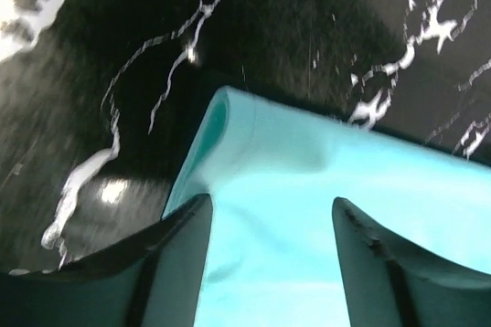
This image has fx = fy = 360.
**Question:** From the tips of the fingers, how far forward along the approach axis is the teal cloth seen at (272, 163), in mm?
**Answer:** 16 millimetres

